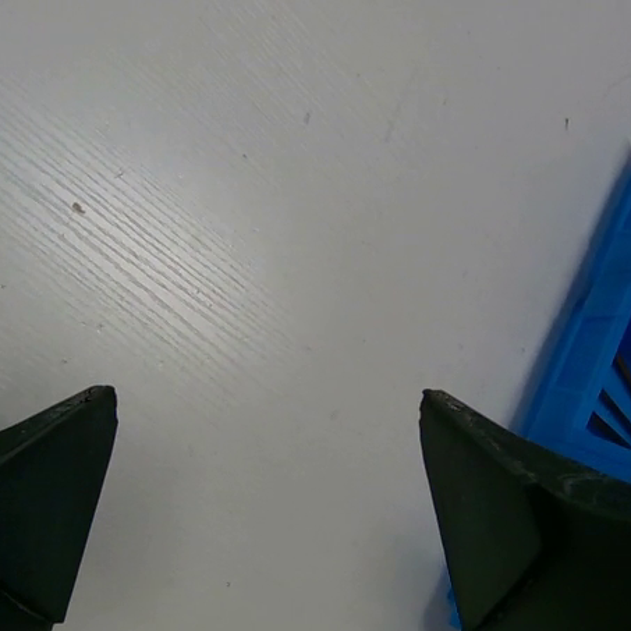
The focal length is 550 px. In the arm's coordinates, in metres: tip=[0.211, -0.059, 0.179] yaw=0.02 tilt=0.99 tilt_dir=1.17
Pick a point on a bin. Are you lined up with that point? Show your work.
Bin: at (609, 321)
Going straight down, the gripper lands at: (114, 366)
Error right in the image ≈ 0.364 m
Error up in the image ≈ 0.025 m
Image right, in the arm's axes = (cos(yaw), sin(yaw)) = (cos(0.02), sin(0.02)) = (1.000, 0.020)
Image up, in the arm's axes = (-sin(yaw), cos(yaw)) = (-0.020, 1.000)
Move = error right × image right + error up × image up = 0.364 × (1.000, 0.020) + 0.025 × (-0.020, 1.000) = (0.363, 0.032) m
New position = tip + move = (0.211, -0.059) + (0.363, 0.032) = (0.574, -0.027) m
Length of the move = √(0.363² + 0.032²) = 0.364 m
Lined up (within 0.02 m)? 0.364 ≥ 0.02, so no
